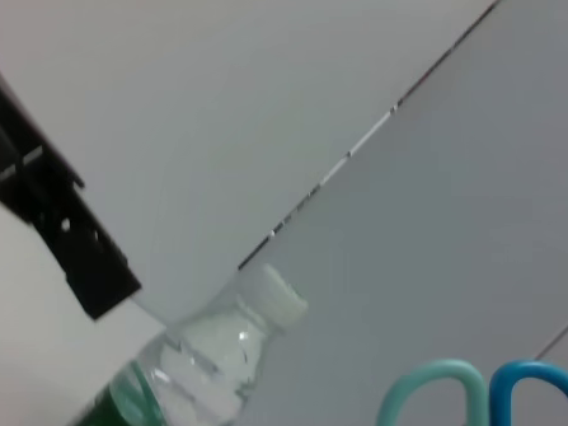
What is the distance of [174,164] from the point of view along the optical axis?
837 mm

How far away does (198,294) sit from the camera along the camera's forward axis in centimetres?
90.0

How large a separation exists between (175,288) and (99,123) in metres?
0.210

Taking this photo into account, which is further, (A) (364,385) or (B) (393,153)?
(B) (393,153)

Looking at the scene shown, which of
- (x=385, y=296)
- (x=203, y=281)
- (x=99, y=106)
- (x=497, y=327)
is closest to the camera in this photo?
(x=497, y=327)

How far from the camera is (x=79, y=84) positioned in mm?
780

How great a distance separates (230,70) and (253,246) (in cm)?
20.6

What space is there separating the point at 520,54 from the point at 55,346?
53.1cm

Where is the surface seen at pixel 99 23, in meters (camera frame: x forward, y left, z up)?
(0.765, 0.180, 0.185)

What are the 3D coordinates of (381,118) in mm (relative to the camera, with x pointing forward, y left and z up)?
(888, -113, 108)

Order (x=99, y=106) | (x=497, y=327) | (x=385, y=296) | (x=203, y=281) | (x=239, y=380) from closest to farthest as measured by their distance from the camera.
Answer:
(x=239, y=380) < (x=497, y=327) < (x=385, y=296) < (x=99, y=106) < (x=203, y=281)

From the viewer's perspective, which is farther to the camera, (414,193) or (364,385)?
(414,193)

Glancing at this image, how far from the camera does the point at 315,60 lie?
842 millimetres

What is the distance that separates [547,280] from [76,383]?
1.200 ft

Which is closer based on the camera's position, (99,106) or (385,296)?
(385,296)

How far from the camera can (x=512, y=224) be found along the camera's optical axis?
2.128 feet

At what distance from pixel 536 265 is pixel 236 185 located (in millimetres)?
370

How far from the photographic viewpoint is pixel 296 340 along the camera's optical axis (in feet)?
2.450

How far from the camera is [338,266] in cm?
77.4

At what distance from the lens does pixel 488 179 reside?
2.309 ft

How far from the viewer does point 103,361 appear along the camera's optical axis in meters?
0.660

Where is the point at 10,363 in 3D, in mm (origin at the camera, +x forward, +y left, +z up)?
(528, 186, -102)

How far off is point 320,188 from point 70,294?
1.010 ft
